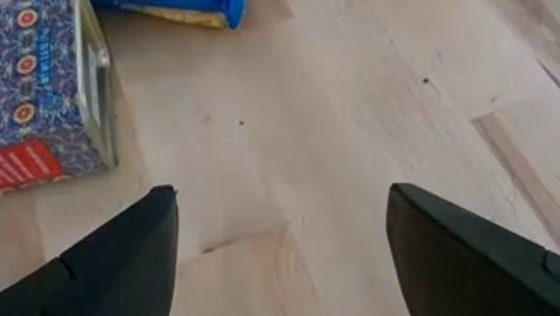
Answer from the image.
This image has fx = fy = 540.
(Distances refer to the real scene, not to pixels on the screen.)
What's the straight distance from the spot at pixel column 153, row 60 over to the spot at pixel column 449, row 170? Reply in plain English.
The spot at pixel column 153, row 60 and the spot at pixel column 449, row 170 are 5.3 inches apart.

Determine whether the spot at pixel column 250, row 9 is located at a distance greater than 7 inches from the camera.
Yes

What distance is the spot at pixel column 402, row 127 from the camera at? Reply in plain English.
From the lens, the spot at pixel column 402, row 127 is about 8.9 inches away.

How far away does the spot at pixel column 153, row 60 sit from the point where this was shot? Reply in plain English.
The z-distance from the camera to the spot at pixel column 153, row 60 is 9.5 inches.

Give me the depth of the spot at pixel column 537, row 20. Reply in plain English.
The distance from the camera to the spot at pixel column 537, row 20 is 10.0 inches.

4 inches: is the spot at pixel column 147, row 108 farther than that from the camera?
Yes

how far away is the spot at pixel column 270, row 212 from the spot at pixel column 147, row 108
Reply in plain English.
Measured in 3D, the distance from the spot at pixel column 147, row 108 to the spot at pixel column 270, row 212 is 2.8 inches.

Tell me how far into the scene the spot at pixel column 270, row 212 sits, measured from the camera. Reply in plain English.
In camera coordinates, the spot at pixel column 270, row 212 has a depth of 8.3 inches.

